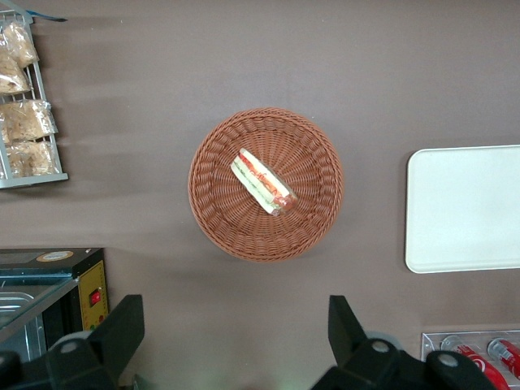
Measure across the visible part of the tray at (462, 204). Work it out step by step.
Real size ≈ 25.3 cm
Endpoints: (462, 148), (462, 270)
Apparent size = 270 - 148 = 122 px
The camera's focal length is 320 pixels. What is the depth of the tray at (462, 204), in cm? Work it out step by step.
Distance = focal length × real size / apparent size = 320 × 25.3 / 122 = 66.4 cm
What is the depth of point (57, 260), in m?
0.56
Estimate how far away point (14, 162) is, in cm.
53.3
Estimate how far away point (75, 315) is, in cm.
54.6
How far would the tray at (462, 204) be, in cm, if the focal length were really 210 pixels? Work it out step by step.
Distance = focal length × real size / apparent size = 210 × 25.3 / 122 = 43.5 cm
